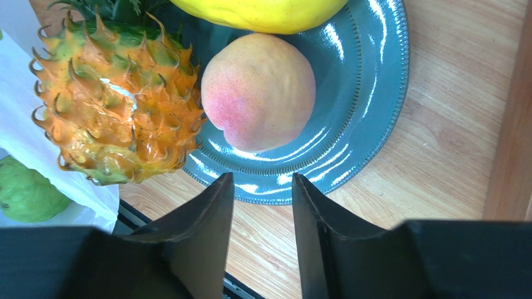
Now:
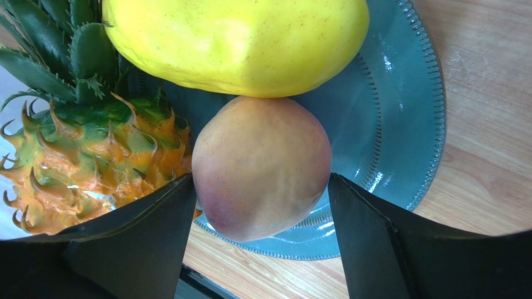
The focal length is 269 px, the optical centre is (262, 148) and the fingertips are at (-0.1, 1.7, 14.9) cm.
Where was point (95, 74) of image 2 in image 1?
out of view
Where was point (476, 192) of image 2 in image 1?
[428, 141]
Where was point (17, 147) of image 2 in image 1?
[51, 46]
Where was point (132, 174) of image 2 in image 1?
[155, 81]
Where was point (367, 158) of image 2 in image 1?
[345, 105]
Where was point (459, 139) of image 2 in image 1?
[417, 93]
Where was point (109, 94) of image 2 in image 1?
[144, 12]
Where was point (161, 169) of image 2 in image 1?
[177, 87]
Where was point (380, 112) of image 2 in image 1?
[360, 65]
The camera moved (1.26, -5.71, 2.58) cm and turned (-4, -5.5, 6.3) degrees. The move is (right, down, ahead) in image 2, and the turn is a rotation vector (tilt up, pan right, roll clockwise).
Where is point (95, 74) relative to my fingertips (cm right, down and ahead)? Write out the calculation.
Same point in image 1: out of view, so can't triangulate
Depth by eye: about 13.4 cm
Right of the camera = (x - centre x) * depth / focal length = (95 - 262) * 13.4 / 269 = -8.3 cm
Down from the camera = (y - centre y) * depth / focal length = (74 - 148) * 13.4 / 269 = -3.7 cm
From the fingertips = (right, down, depth) - fingertips = (-8.3, -3.7, 13.4) - (-0.1, 1.7, 14.9) = (-8.2, -5.4, -1.5) cm
Between the fingers? no
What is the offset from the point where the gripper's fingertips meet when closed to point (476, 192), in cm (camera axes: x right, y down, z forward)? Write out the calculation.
Same point in image 1: (428, 141)
Lens distortion: small
With the camera's turn undone = (428, 141) rotated by (4, 5.5, -6.3) degrees = (464, 100)
Parallax in y = 100 - 192 = -92 px
Pixels from centre = 100 - 148 = -48 px
Depth = (focal length * move down - pixels from centre * move ahead) / parallax = (269 * (-5.71) - (-48) * 2.58) / (-92) = (-1535.99 - (-123.84)) / (-92) = -1412.15 / (-92) = 15.3 cm
Right of the camera: about 12.3 cm
Down from the camera: about 2.6 cm
From the fingertips = (right, down, depth) - fingertips = (12.3, 2.6, 15.3) - (-0.1, 1.7, 14.9) = (12.4, 0.9, 0.4) cm
Between the fingers? no
